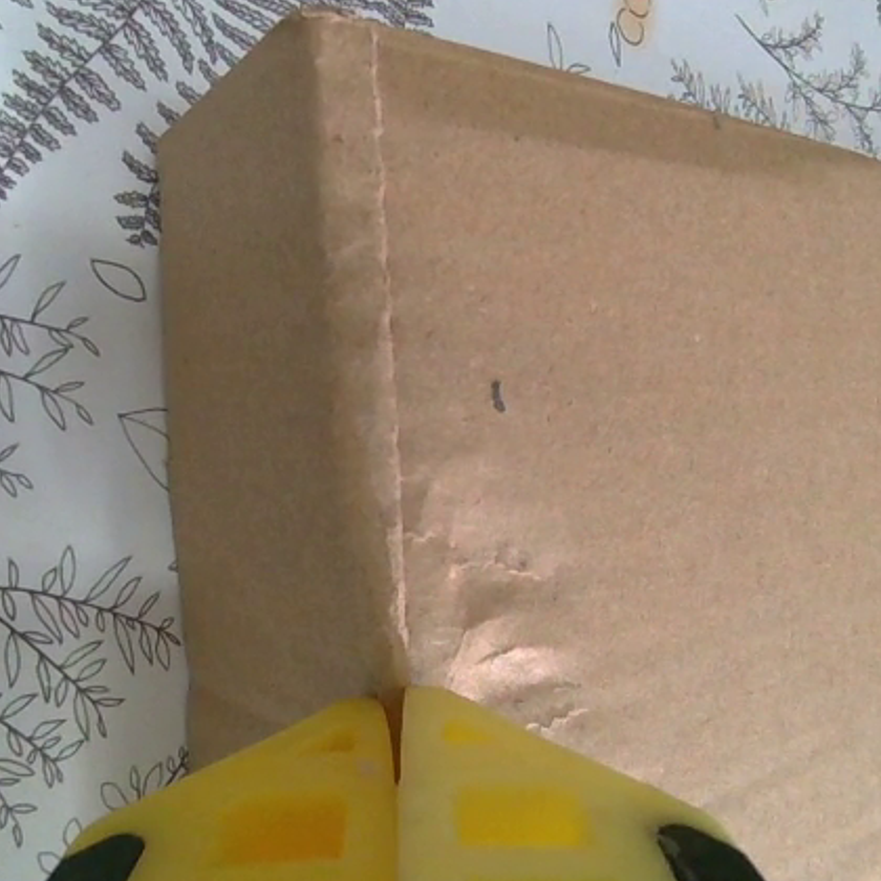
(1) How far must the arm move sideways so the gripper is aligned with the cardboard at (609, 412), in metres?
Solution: right 0.029
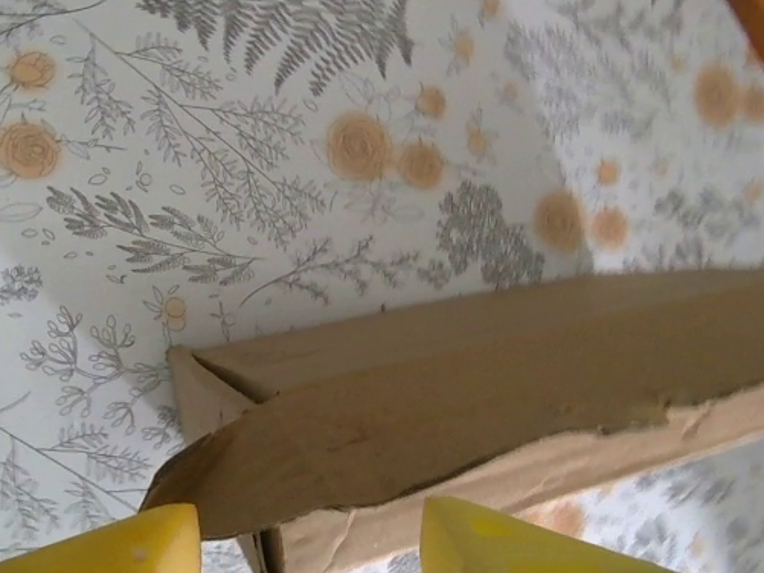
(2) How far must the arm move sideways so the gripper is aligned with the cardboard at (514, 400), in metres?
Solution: right 0.052
